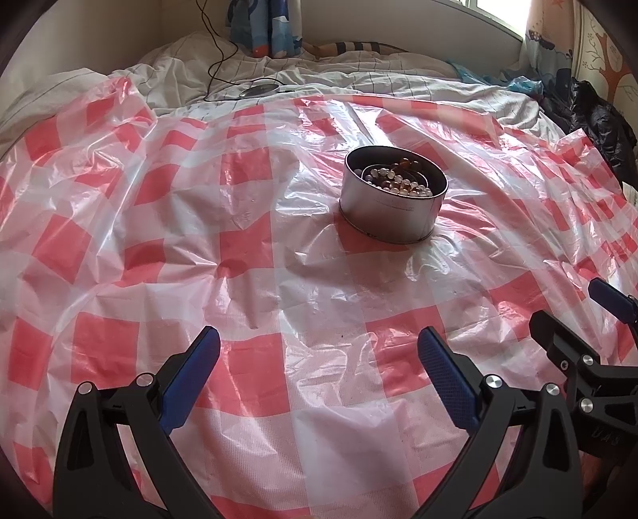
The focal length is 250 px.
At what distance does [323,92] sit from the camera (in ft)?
1.58

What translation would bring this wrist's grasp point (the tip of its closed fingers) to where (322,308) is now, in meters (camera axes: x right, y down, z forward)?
(0.004, -0.002, 0.037)

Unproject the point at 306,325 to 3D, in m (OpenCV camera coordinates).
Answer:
(-0.007, 0.043, 0.159)

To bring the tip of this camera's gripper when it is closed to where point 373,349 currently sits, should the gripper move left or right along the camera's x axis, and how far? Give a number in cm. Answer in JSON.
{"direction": "right", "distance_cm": 3.7}

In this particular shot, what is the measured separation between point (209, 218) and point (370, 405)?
205 mm

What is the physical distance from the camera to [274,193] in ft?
0.75

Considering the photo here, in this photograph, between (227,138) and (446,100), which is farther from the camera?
(446,100)

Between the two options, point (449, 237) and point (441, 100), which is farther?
point (441, 100)

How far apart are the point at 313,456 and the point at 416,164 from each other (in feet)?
0.85

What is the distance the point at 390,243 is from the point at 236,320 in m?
0.14

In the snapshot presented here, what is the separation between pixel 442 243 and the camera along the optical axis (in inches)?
7.96

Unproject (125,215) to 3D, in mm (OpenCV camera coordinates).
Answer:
(-219, -51, 216)

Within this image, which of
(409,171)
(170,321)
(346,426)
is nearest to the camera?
(346,426)

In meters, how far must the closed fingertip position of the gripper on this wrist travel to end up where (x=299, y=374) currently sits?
0.03

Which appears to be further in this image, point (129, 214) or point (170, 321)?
point (129, 214)

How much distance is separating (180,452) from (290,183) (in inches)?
9.39

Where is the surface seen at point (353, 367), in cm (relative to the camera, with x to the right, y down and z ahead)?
(2.2, 6.5, 14.0)

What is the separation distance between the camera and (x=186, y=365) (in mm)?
78

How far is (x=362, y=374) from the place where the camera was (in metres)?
0.14

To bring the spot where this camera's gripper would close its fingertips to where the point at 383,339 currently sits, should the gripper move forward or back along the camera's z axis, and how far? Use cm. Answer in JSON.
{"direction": "forward", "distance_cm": 2.2}

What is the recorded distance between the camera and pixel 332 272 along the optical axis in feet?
0.60

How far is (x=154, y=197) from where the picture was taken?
0.23m

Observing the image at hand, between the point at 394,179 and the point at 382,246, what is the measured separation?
0.07 metres

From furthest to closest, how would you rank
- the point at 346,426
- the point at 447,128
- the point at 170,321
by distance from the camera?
the point at 447,128 → the point at 170,321 → the point at 346,426

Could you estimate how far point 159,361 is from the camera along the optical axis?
124 millimetres

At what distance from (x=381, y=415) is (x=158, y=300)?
163mm

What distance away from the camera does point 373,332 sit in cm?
15.6
